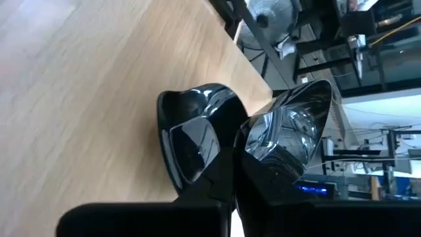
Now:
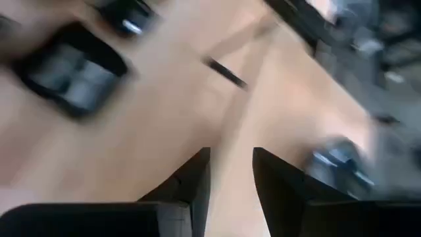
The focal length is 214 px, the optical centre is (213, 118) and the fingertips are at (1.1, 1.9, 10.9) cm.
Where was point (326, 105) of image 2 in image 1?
[220, 68]
